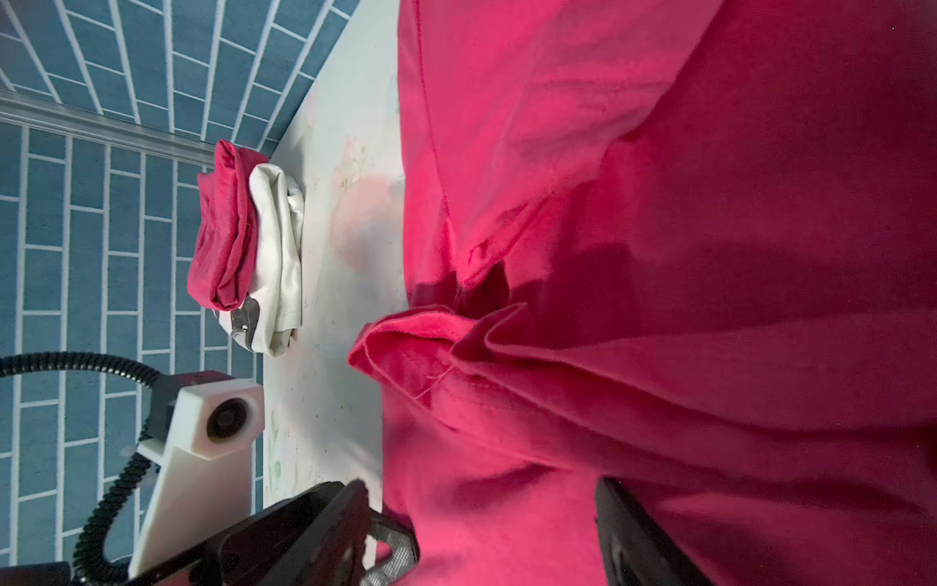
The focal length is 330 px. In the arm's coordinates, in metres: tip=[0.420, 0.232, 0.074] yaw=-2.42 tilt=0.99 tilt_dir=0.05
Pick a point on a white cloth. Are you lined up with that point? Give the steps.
White cloth: pixel (261, 324)
Spot straight below the gripper: (540, 465)
Error right in the picture ≈ -0.422 m
Error up in the picture ≈ 0.055 m
Picture right, in the arm's axes = (cos(yaw), sin(yaw)) = (cos(-2.42), sin(-2.42)) = (-0.751, -0.661)
Picture up, in the arm's axes = (-sin(yaw), cos(yaw)) = (0.661, -0.751)
Move = error right * picture right + error up * picture up = -0.422 * (-0.751, -0.661) + 0.055 * (0.661, -0.751) = (0.353, 0.238) m
New position = tip + move = (0.420, 0.232) + (0.353, 0.238) = (0.773, 0.470) m
Distance to move = sqrt(0.353^2 + 0.238^2) = 0.426 m
Lined up (within 0.02 m)? 0.426 >= 0.02, so no
